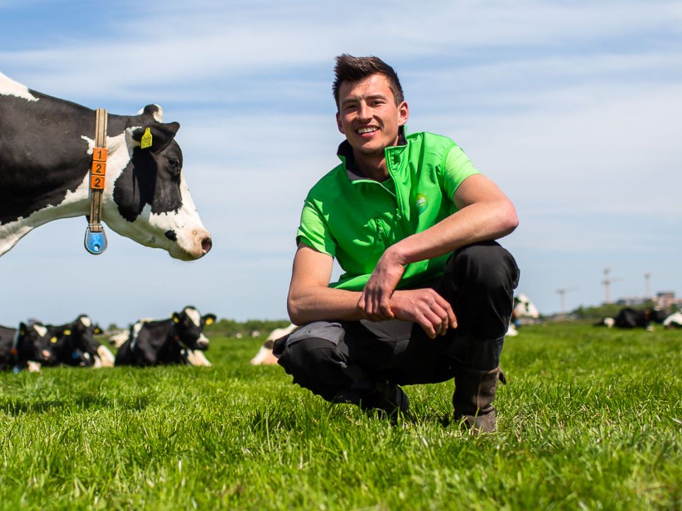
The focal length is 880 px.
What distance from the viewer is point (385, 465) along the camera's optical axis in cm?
304

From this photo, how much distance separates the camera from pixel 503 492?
268 cm

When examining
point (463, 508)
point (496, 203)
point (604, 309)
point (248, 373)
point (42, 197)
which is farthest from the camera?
point (604, 309)

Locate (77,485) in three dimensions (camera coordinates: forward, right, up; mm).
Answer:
(3039, -919, -800)

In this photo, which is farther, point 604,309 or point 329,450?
point 604,309

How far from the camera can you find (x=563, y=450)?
321 cm

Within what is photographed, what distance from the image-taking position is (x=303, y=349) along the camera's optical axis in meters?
4.14

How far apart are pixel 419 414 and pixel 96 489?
80.1 inches

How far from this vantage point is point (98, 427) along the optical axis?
4.58 meters

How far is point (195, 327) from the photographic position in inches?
623

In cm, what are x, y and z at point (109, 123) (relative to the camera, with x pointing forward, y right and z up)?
(622, -165, 94)

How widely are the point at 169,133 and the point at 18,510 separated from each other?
13.2 ft

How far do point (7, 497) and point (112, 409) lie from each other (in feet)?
9.38

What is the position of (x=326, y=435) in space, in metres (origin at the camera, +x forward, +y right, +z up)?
(3.61, -0.06, -0.74)

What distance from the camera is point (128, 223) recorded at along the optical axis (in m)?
6.25

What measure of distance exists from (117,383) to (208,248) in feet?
7.66

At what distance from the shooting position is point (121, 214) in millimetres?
6212

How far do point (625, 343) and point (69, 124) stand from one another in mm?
11841

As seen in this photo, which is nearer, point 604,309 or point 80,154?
point 80,154

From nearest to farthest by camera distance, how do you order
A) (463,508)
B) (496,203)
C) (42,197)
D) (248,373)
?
(463,508)
(496,203)
(42,197)
(248,373)

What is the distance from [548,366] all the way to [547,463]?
21.7ft

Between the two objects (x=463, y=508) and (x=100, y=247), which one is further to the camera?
(x=100, y=247)

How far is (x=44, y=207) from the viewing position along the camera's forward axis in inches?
237
